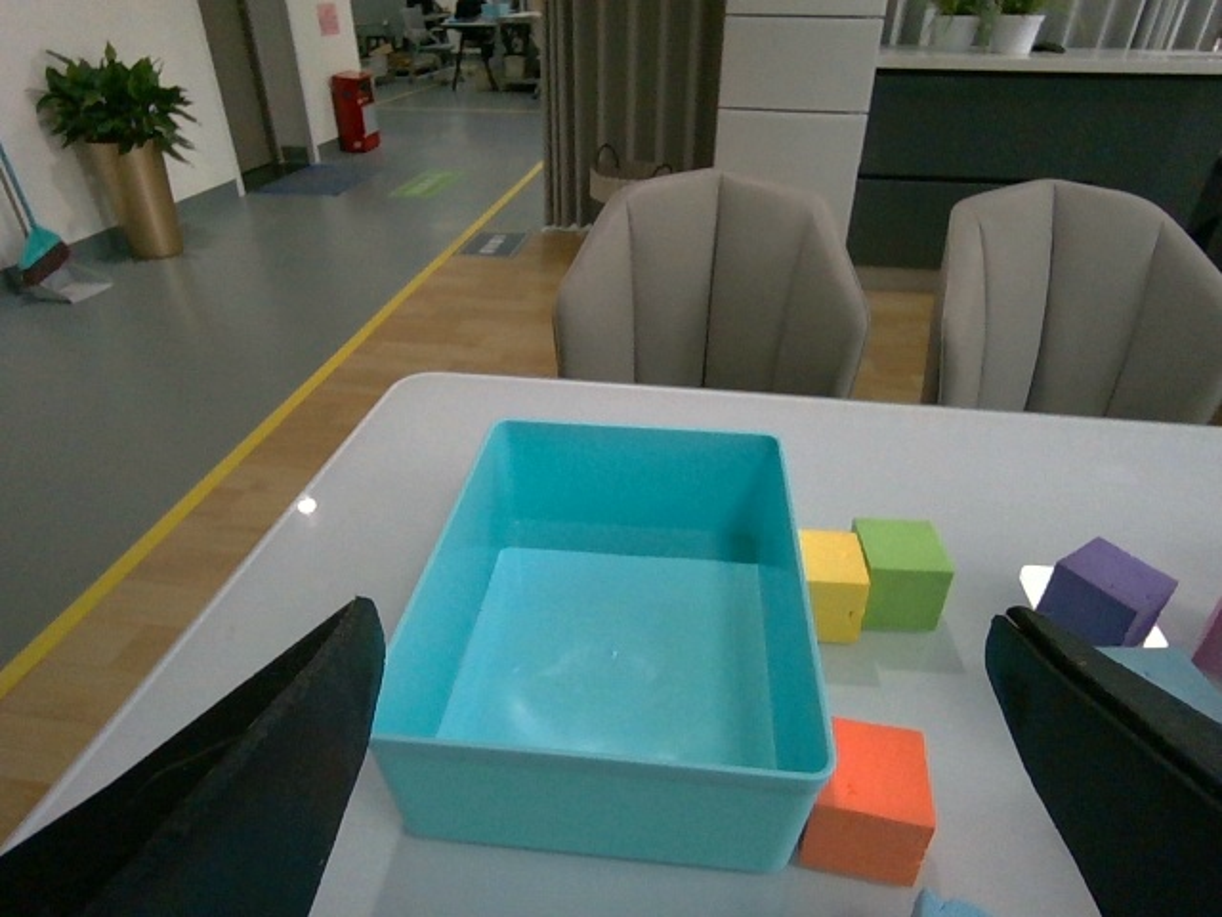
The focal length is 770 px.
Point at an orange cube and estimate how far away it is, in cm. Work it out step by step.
Pixel: (871, 822)
Edge pixels: (859, 876), (891, 726)
Span in the image = √((891 − 859)² + (876 − 726)²) = 153 px
Actual span ≈ 8.2 cm
Depth = focal length × actual span ÷ span in the image = 770 × 8.2 ÷ 153 = 41.3 cm
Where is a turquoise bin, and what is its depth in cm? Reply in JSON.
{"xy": [604, 679], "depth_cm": 53.8}
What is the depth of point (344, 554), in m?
0.662
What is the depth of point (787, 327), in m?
1.024
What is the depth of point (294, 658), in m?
0.084
